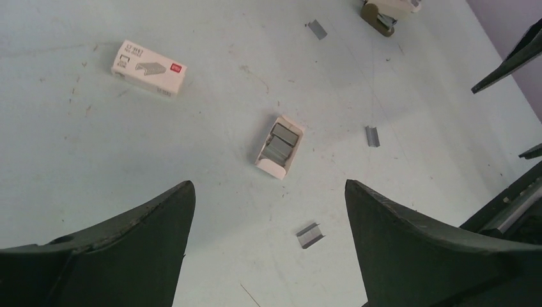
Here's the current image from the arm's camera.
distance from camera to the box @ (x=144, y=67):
23.1 cm.
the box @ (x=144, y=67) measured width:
3.2 cm.
